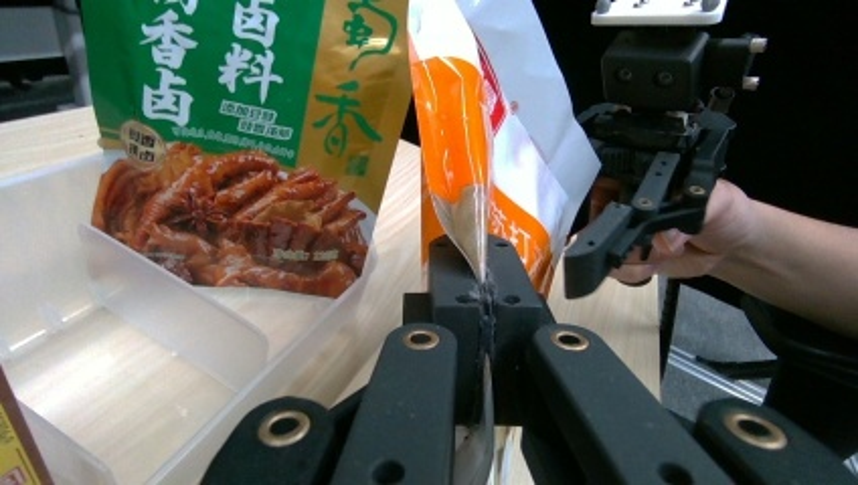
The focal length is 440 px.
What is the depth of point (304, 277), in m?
0.297
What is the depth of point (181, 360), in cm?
25.0
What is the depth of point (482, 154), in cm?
10.0
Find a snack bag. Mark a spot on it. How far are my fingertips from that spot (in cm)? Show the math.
Where the fingertips would meet: pixel (466, 272), depth ≈ 11.4 cm
Snack bag: pixel (251, 91), depth ≈ 22.5 cm
Ahead = object depth − fingertip depth = 22.5 − 11.4 = 11.1 cm
Right of the fingertips ≈ -10.1 cm
Down from the fingertips ≈ -8.5 cm
Straight-line distance = √(ahead² + right² + down²) = √(11.1² + (-10.1)² + (-8.5)²) = 17.2 cm
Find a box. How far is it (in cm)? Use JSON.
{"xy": [144, 356], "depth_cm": 24.6}
